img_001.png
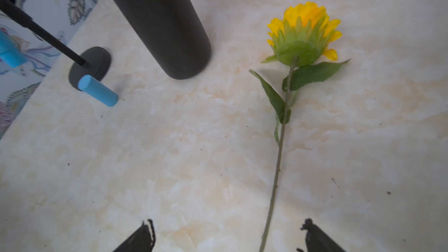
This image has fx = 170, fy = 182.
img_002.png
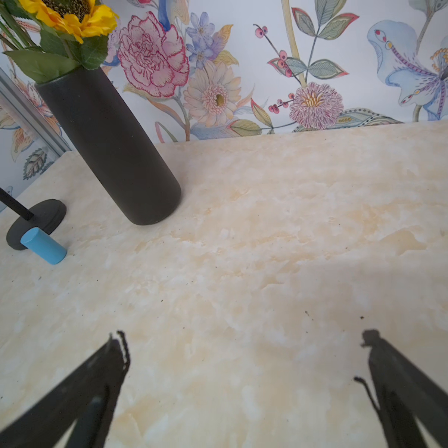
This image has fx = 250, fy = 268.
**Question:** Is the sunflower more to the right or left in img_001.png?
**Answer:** Right.

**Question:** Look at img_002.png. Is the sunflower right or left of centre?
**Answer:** Left.

